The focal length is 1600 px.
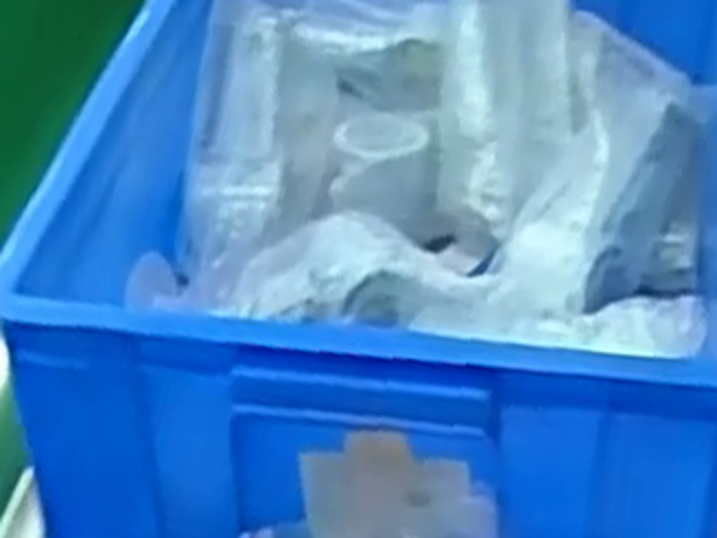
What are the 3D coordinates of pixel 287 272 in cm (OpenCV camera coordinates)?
(-4.0, 0.2, 90.1)

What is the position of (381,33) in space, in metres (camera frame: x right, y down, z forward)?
(0.015, -0.151, 1.029)

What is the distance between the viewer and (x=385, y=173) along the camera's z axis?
953mm

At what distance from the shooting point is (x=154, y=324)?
69.3cm

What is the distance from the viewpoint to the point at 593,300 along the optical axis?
884mm

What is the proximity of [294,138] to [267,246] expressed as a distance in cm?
11.1

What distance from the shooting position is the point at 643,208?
2.942 feet

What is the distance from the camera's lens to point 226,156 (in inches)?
37.92

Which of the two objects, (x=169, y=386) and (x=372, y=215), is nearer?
(x=169, y=386)

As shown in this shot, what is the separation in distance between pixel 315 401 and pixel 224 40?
0.337 meters

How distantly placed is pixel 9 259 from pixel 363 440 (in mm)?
182

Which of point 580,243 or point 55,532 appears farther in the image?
point 580,243

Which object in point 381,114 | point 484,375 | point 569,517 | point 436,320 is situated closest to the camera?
point 484,375

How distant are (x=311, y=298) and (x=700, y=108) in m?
0.275

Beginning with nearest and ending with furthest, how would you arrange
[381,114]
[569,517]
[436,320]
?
[569,517]
[436,320]
[381,114]

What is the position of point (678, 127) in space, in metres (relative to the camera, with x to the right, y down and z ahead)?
(0.184, -0.081, 0.913)

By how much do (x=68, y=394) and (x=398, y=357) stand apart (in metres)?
0.160

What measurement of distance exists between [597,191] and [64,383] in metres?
0.318

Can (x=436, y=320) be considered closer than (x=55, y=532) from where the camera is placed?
No

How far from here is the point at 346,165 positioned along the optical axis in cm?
93.6

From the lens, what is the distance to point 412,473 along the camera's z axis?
73.3cm

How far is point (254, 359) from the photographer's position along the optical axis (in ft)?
2.250

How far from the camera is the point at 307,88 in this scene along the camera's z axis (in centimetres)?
100.2
